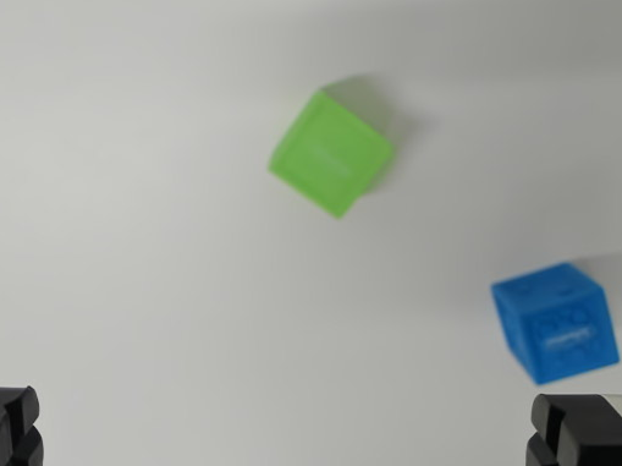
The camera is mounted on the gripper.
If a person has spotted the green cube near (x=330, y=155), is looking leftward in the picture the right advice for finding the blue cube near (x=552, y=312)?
no
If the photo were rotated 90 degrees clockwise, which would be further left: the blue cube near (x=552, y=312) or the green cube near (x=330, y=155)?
the blue cube
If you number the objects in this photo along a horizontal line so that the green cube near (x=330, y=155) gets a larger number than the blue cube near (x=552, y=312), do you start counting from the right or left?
right
